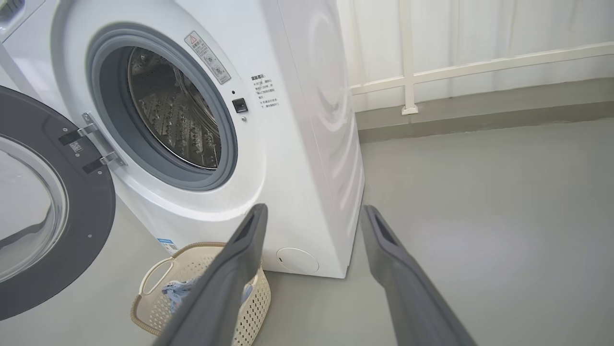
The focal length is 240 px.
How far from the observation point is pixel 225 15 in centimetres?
28.6

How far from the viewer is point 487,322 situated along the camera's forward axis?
405 millimetres

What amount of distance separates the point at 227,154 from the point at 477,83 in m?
1.104

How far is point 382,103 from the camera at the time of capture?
43.71 inches

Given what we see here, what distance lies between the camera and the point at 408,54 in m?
0.923

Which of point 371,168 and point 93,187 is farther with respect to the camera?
point 371,168

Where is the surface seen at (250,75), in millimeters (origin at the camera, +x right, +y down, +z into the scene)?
(-76, -130, 320)

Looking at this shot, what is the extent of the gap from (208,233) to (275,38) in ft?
1.588

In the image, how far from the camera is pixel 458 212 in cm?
62.6

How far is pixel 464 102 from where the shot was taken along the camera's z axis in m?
0.996

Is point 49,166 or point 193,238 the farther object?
point 193,238

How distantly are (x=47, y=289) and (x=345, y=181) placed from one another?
679mm

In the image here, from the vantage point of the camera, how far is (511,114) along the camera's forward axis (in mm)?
852

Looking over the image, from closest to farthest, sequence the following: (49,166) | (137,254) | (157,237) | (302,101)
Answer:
(302,101), (49,166), (157,237), (137,254)

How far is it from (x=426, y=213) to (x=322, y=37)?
51.8 cm

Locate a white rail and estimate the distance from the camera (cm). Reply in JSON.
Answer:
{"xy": [407, 58], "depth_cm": 93.1}

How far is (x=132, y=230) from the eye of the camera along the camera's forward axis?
100.9 cm

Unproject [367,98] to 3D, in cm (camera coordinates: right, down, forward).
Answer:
(28.8, -34.2, 111.8)
